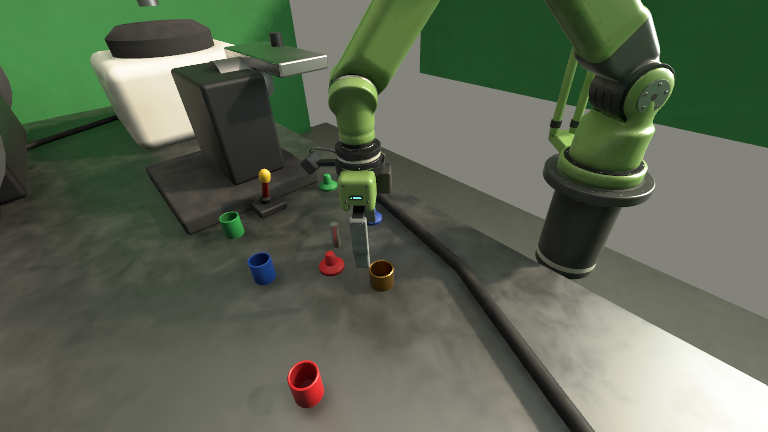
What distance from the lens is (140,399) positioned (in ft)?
1.47

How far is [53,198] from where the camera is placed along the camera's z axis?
2.894ft

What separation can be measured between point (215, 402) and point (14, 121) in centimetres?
140.6

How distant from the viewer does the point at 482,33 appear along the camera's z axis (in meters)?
4.04

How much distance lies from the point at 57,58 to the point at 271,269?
93.82 inches

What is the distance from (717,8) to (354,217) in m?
3.70

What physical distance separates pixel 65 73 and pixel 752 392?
3.03 m

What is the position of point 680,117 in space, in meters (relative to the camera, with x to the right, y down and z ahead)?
(2.651, -0.881, 2.989)

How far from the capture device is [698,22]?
266.8 centimetres

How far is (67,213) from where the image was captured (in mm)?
822

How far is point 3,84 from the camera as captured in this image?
1.20 m

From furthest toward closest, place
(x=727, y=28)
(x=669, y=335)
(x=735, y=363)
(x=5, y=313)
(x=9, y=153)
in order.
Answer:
(x=727, y=28) > (x=735, y=363) > (x=9, y=153) > (x=5, y=313) > (x=669, y=335)

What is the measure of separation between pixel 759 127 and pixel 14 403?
422.9cm

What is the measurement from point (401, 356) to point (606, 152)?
1.439ft

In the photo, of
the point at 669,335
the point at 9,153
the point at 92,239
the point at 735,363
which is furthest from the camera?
the point at 735,363

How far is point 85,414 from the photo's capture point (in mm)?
436

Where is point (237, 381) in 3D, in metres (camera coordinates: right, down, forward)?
(-0.204, 0.230, 0.465)

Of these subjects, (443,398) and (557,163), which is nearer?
(443,398)

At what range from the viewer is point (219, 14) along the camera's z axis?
237.4cm

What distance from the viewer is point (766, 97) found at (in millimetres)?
2563

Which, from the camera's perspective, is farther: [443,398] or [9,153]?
[9,153]

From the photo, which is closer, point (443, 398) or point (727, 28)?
point (443, 398)

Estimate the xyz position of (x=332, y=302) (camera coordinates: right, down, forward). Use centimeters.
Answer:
(-8.8, 14.8, 57.1)
